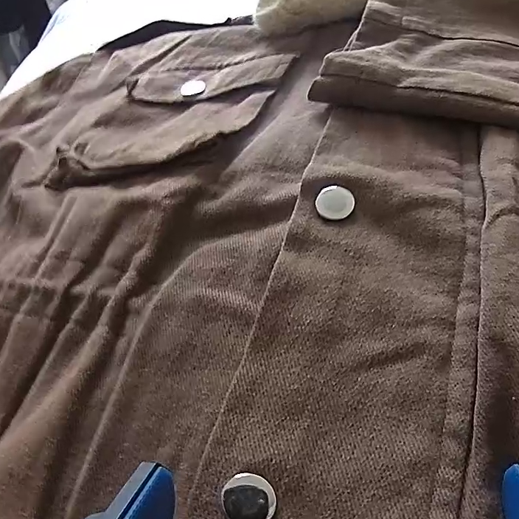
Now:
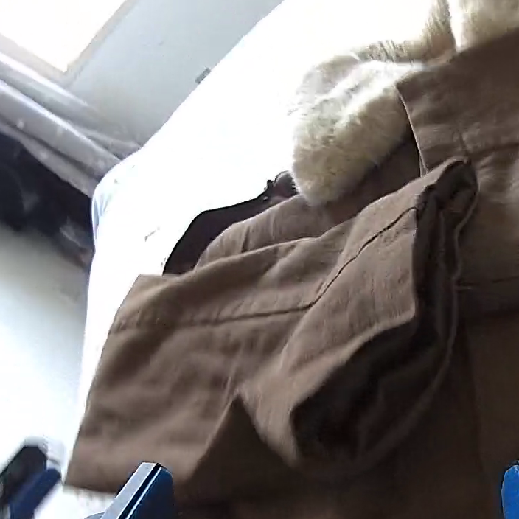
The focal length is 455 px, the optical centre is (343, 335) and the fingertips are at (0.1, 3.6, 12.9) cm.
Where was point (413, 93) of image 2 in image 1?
out of view
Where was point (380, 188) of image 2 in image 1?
[317, 36]
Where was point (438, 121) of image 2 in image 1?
[391, 3]
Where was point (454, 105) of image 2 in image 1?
[410, 1]
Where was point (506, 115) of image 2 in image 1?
[445, 22]
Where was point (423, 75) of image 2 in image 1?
out of view
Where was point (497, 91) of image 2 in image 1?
[449, 8]
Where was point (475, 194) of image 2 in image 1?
[390, 43]
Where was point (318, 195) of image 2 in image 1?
[266, 23]
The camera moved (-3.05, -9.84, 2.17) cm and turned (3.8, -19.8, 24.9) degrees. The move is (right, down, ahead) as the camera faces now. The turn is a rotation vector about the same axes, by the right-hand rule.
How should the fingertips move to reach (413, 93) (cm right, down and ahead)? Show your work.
In image 1: out of view, so can't triangulate
Depth by eye ≈ 24.2 cm
Right of the camera ≈ 4.2 cm
Down from the camera ≈ -14.5 cm
Offset = (right, down, depth) - fingertips = (4.2, -14.5, 24.2) - (0.1, 3.6, 12.9) = (4.1, -18.1, 11.3) cm
Is that point where the fingertips would close? no
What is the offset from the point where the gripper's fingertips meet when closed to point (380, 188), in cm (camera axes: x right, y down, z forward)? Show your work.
In image 1: (317, 36)
Lens distortion: too large to triangulate
Depth by eye ≈ 27.5 cm
Right of the camera ≈ 2.3 cm
Down from the camera ≈ -9.2 cm
Offset = (right, down, depth) - fingertips = (2.3, -9.2, 27.5) - (0.1, 3.6, 12.9) = (2.2, -12.8, 14.6) cm
Is that point where the fingertips would close? no
